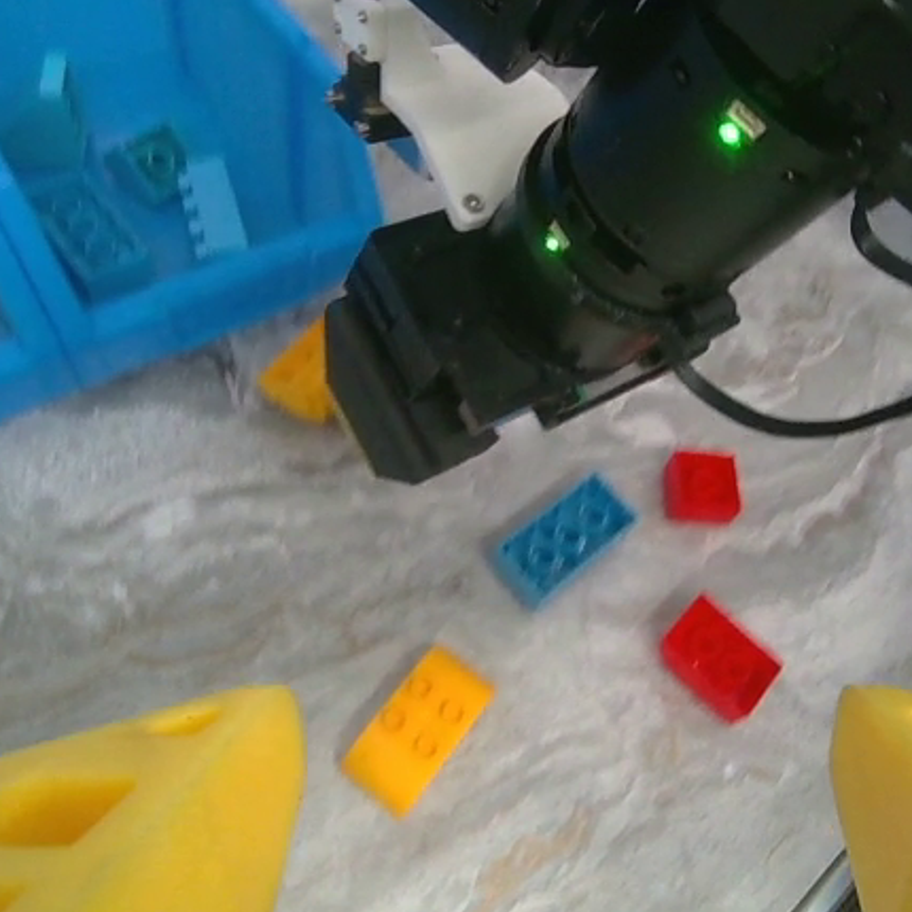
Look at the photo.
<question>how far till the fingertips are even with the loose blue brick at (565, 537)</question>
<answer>About 25 centimeters</answer>
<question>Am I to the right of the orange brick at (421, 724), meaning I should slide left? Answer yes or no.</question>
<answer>Yes</answer>
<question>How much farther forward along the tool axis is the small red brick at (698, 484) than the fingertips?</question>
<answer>About 28 centimeters</answer>
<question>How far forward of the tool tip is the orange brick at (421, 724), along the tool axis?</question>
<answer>About 17 centimeters</answer>
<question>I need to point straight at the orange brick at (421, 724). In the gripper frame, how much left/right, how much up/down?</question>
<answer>6 centimeters left; 17 centimeters down</answer>
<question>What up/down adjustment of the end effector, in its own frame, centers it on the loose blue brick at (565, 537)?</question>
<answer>14 centimeters down</answer>
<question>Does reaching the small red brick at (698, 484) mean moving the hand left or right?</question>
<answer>Right</answer>
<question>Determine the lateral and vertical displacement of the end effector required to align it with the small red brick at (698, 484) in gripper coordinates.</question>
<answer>7 centimeters right; 13 centimeters down</answer>
